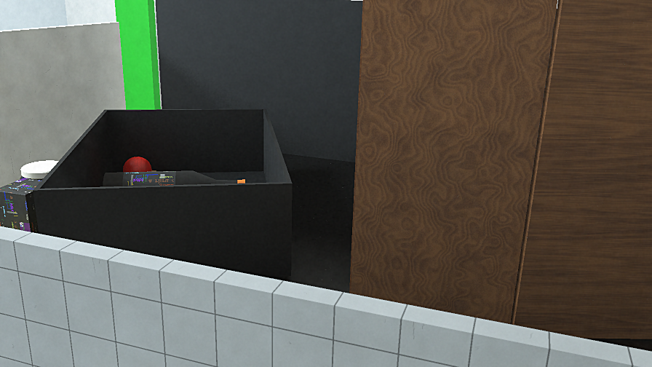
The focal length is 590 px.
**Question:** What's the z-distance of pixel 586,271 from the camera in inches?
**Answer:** 32.8 inches.

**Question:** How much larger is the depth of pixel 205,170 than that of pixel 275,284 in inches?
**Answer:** 44.2 inches.

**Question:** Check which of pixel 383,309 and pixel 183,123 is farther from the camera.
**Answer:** Pixel 183,123.

